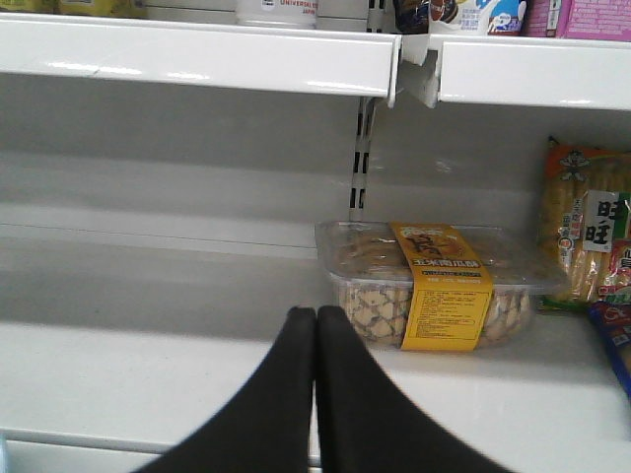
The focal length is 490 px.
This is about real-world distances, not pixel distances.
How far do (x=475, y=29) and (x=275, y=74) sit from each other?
17.0 cm

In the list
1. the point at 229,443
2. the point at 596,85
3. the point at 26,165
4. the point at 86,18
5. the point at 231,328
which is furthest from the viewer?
the point at 26,165

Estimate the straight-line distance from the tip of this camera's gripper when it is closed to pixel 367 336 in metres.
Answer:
0.382

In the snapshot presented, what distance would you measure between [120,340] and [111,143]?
0.282 m

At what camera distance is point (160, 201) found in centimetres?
67.2

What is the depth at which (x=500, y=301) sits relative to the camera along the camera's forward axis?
455 millimetres

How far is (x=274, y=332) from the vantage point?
20.20 inches

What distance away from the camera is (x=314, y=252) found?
679 mm

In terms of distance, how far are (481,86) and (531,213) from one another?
1.489 ft

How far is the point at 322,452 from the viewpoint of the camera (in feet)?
0.319

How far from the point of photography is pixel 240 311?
0.549 meters

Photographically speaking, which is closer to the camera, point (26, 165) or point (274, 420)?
point (274, 420)

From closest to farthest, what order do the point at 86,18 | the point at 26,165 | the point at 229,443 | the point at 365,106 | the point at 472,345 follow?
1. the point at 229,443
2. the point at 86,18
3. the point at 472,345
4. the point at 365,106
5. the point at 26,165

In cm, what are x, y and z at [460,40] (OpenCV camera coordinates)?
(6.9, -8.5, 23.3)

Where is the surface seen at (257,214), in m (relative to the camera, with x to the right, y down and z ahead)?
(-0.078, -0.009, 0.668)

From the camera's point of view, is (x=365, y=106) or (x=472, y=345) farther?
(x=365, y=106)

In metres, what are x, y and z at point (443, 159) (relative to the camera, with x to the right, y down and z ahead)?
(0.162, -0.078, 0.619)

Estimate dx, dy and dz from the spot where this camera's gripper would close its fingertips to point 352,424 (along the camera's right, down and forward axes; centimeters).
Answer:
(0.5, -0.1, -5.1)

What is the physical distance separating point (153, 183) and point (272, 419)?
2.080 ft

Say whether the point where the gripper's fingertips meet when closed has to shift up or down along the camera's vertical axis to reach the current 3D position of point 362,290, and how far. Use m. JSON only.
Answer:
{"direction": "down", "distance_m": 0.036}

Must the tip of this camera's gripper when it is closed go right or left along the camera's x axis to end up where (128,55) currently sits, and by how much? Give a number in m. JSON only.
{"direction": "left", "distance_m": 0.097}

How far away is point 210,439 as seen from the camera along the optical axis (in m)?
0.065

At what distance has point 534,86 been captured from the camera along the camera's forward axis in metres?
0.229

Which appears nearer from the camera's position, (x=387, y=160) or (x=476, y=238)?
(x=476, y=238)

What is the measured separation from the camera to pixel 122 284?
59.8 cm
